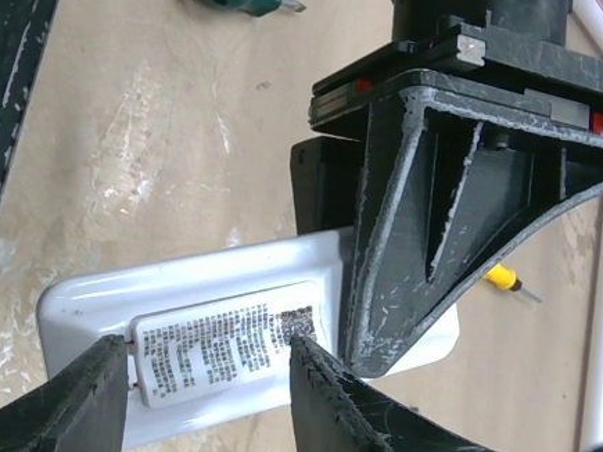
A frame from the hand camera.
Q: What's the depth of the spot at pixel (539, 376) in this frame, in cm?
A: 61.6 centimetres
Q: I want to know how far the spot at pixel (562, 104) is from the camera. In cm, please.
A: 19.3 centimetres
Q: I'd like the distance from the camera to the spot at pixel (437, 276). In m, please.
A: 0.186 metres
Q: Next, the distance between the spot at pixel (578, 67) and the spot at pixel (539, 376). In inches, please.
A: 19.3 inches
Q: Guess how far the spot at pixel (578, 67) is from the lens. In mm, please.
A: 191 millimetres
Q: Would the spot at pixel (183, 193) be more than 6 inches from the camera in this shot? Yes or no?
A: yes
